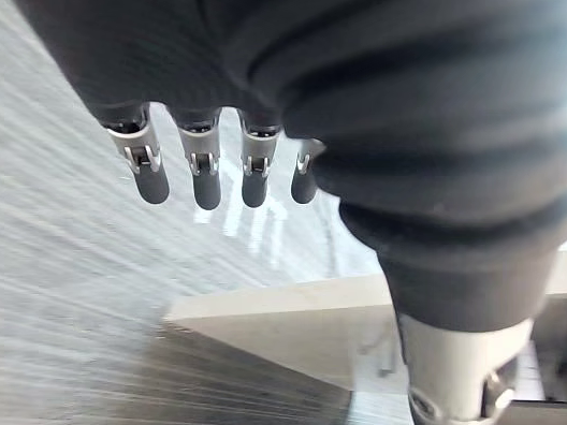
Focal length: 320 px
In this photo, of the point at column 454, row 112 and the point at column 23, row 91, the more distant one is the point at column 23, row 91.
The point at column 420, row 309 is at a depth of 4 inches.
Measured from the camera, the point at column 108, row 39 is 3 inches away.
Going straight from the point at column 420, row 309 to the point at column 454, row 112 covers 3 inches.
